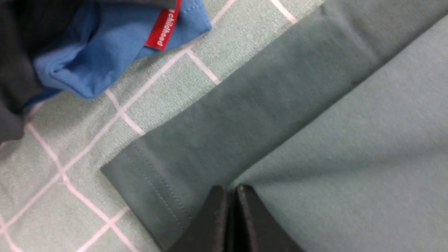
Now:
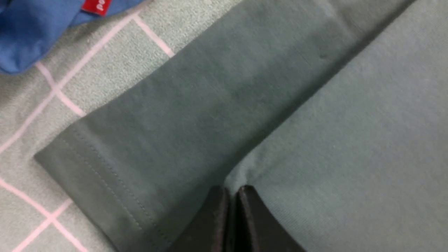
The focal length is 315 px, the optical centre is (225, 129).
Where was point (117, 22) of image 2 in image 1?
[173, 56]
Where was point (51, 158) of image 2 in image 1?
[115, 170]
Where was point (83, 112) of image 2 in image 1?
[142, 131]
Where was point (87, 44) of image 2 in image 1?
[148, 73]
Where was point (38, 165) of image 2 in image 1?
[102, 176]
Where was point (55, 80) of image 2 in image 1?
[120, 104]
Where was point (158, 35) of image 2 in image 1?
[207, 65]
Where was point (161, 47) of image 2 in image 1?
[209, 75]
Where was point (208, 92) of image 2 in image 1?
[249, 114]
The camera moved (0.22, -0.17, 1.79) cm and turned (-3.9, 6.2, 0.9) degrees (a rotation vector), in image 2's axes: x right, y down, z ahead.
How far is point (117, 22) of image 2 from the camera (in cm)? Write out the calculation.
Same point in image 1: (173, 56)
Lens distortion: small
With the camera's turn undone = (173, 56) rotated by (3.9, -6.2, -0.9) degrees = (134, 32)
Shift in x = 134 − 117 = 17 px
Pixels from centre = 134 − 225 = -91 px
Depth = (focal length × move right − pixels from centre × move ahead) / shift = (315 × 0.22 − (-91) × 1.79) / 17 = (69.3 − (-162.89)) / 17 = 232.19 / 17 = 13.7 cm
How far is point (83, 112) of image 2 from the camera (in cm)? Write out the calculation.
Same point in image 1: (142, 131)
Lens distortion: small
With the camera's turn undone = (142, 131) rotated by (3.9, -6.2, -0.9) degrees = (104, 111)
Shift in x = 104 − 83 = 21 px
Pixels from centre = 104 − 225 = -121 px
Depth = (focal length × move right − pixels from centre × move ahead) / shift = (315 × 0.22 − (-121) × 1.79) / 21 = (69.3 − (-216.59)) / 21 = 285.89 / 21 = 13.6 cm
